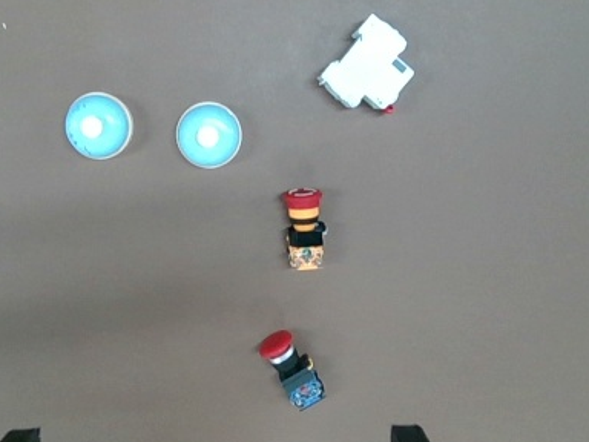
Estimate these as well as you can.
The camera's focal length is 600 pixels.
Q1. Guess how far the spot at (60, 356) is from the lens. Report lengths in cm. Return JSON.
A1. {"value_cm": 60.9}

Q2. Where along the depth axis is the spot at (404, 126), counting from the camera (cm)? Return JSON.
A2. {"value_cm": 59.7}

Q3. How far is it from the spot at (588, 266) over to the spot at (125, 230) (cm)? Return JSON.
A3. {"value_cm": 48.2}

